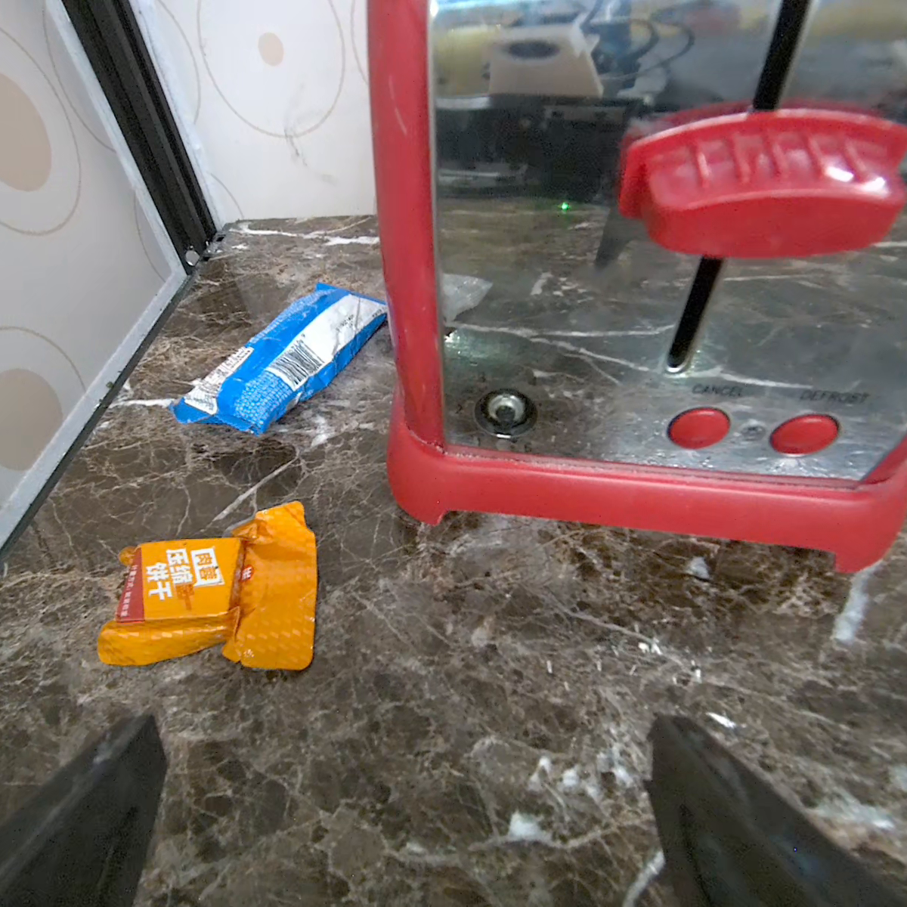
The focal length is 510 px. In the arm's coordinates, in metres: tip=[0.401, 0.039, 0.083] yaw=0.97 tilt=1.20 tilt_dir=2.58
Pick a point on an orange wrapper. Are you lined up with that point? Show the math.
Orange wrapper: at (208, 590)
Going straight down, the gripper lands at: (429, 813)
Offset right in the picture ~ -0.078 m
Offset up in the picture ~ 0.063 m
Picture right, in the arm's axes = (cos(yaw), sin(yaw)) = (cos(0.97), sin(0.97)) = (0.565, 0.825)
Picture up, in the arm's axes = (-sin(yaw), cos(yaw)) = (-0.825, 0.565)
Move = offset right * picture right + offset up * picture up = -0.078 * (0.565, 0.825) + 0.063 * (-0.825, 0.565) = (-0.096, -0.029) m
Goal = tip + move = (0.401, 0.039) + (-0.096, -0.029) = (0.305, 0.010) m
Length of the move = sqrt((-0.096)**2 + (-0.029)**2) = 0.100 m
Lined up (within 0.02 m)? 0.100 >= 0.02, so no
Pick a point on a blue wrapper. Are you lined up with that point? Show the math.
Blue wrapper: at (295, 357)
Going straight down, the gripper lands at: (429, 813)
Offset right in the picture ~ -0.062 m
Offset up in the picture ~ 0.184 m
Picture right, in the arm's axes = (cos(yaw), sin(yaw)) = (cos(0.97), sin(0.97)) = (0.565, 0.825)
Picture up, in the arm's axes = (-sin(yaw), cos(yaw)) = (-0.825, 0.565)
Move = offset right * picture right + offset up * picture up = -0.062 * (0.565, 0.825) + 0.184 * (-0.825, 0.565) = (-0.187, 0.053) m
Goal = tip + move = (0.401, 0.039) + (-0.187, 0.053) = (0.214, 0.092) m
Length of the move = sqrt((-0.187)**2 + 0.053**2) = 0.194 m
Lined up (within 0.02 m)? 0.194 >= 0.02, so no
